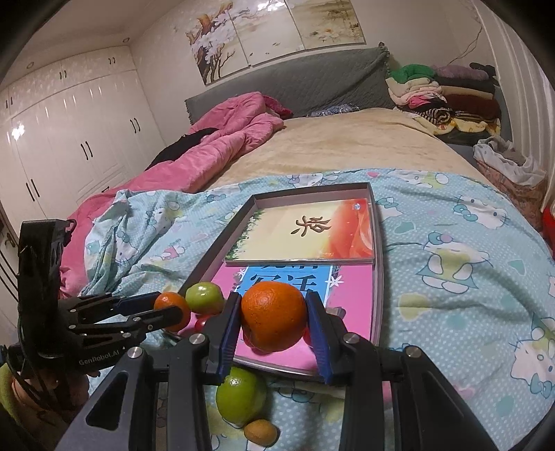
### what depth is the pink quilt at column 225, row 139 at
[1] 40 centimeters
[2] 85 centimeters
2

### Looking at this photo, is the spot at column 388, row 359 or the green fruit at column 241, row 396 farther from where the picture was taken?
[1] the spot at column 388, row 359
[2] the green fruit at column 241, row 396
2

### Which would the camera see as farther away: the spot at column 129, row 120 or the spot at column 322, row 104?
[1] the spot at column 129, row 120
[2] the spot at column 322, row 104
1

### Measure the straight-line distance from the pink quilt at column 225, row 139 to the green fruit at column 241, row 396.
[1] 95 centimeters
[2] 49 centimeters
1

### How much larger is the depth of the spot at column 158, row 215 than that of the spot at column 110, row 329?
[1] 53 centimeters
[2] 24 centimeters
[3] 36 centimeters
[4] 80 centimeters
3

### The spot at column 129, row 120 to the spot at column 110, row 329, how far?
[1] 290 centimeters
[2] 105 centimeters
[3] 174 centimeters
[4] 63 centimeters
1

